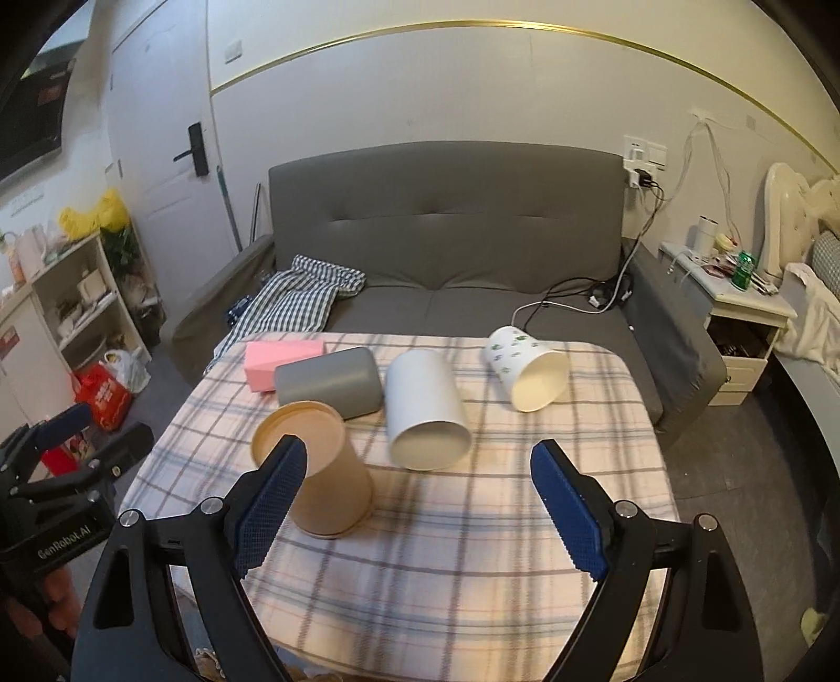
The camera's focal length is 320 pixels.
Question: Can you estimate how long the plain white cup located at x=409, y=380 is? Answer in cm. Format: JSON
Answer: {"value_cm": 11.4}

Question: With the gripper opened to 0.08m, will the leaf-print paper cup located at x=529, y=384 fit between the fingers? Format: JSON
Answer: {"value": true}

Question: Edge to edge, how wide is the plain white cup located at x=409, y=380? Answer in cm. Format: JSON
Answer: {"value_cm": 6.5}

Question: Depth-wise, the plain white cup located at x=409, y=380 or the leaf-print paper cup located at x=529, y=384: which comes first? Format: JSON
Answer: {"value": "plain white cup"}

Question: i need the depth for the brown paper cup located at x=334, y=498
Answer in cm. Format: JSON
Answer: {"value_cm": 20.8}

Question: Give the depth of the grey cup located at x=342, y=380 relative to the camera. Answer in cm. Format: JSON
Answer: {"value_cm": 30.2}

